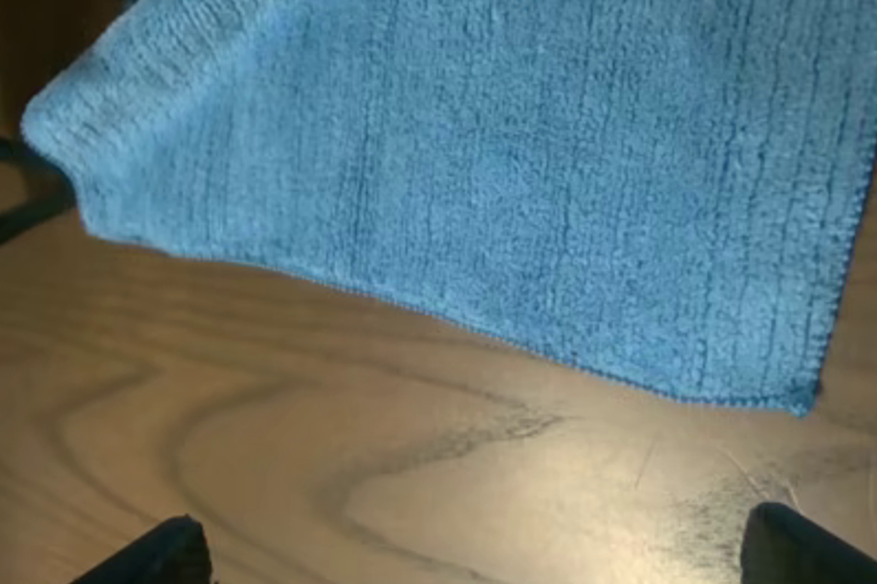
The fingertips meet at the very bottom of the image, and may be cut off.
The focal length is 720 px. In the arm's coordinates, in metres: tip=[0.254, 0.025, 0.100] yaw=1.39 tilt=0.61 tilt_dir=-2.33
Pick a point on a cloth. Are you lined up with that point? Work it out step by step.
Cloth: pixel (514, 117)
Going straight down, the gripper lands at: (679, 392)
Gap right in the picture ≈ -0.051 m
Gap up in the picture ≈ 0.076 m
Picture right, in the arm's axes = (cos(yaw), sin(yaw)) = (cos(1.39), sin(1.39)) = (0.180, 0.984)
Picture up, in the arm's axes = (-sin(yaw), cos(yaw)) = (-0.984, 0.180)
Move = gap right · picture right + gap up · picture up = -0.051 · (0.180, 0.984) + 0.076 · (-0.984, 0.180) = (-0.084, -0.037) m
Target = tip + move = (0.254, 0.025) + (-0.084, -0.037) = (0.170, -0.012) m
Distance to move = √((-0.084)² + (-0.037)²) = 0.092 m
Lined up (within 0.02 m)? 0.092 ≥ 0.02, so no
